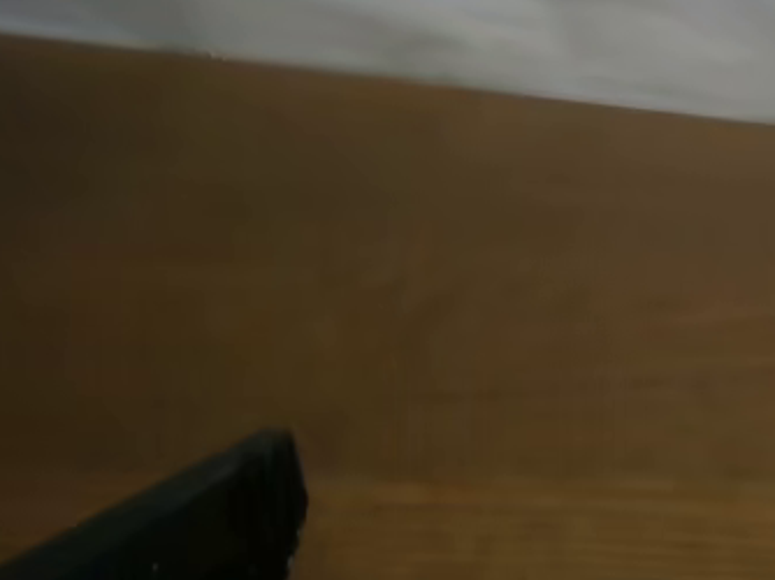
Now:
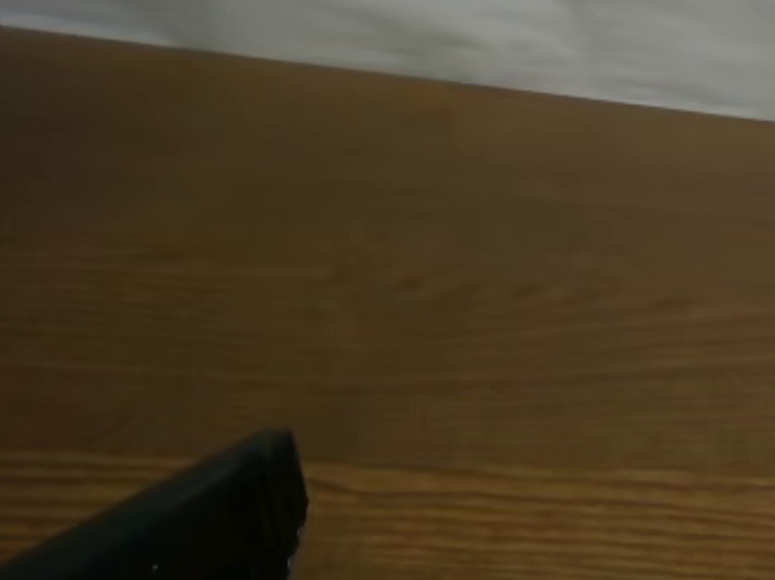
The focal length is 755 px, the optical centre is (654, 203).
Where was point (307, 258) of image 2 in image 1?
[291, 266]
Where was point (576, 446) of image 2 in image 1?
[563, 455]
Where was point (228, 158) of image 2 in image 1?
[211, 165]
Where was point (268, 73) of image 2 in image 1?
[250, 76]
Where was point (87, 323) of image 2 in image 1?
[66, 336]
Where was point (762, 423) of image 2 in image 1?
[749, 428]
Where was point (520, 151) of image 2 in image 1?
[507, 155]
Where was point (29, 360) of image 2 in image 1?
[7, 375]
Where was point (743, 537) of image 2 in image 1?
[731, 544]
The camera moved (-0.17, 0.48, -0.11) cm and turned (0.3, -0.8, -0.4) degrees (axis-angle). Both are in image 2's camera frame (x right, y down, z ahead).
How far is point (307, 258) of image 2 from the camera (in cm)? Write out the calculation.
Match in image 1: (291, 266)
Lens distortion: small
With the camera's turn undone = (291, 266) rotated by (-0.3, 0.8, 0.4) degrees = (303, 267)
Parallax in y = 267 − 258 = 9 px, too small to triangulate
Depth ≈ 39.5 cm
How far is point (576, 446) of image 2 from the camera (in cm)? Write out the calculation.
Match in image 1: (563, 455)
Lens distortion: small
With the camera's turn undone = (563, 455) rotated by (-0.3, 0.8, 0.4) degrees = (572, 458)
Parallax in y = 458 − 446 = 12 px
Pixels from centre = 458 − 203 = 255 px
Depth = (focal length × move down − pixels from centre × move ahead) ÷ parallax = (755 × 0.48 − 255 × (-0.11)) ÷ 12 = (362.4 − (-28.05)) ÷ 12 = 390.45 ÷ 12 = 32.5 cm
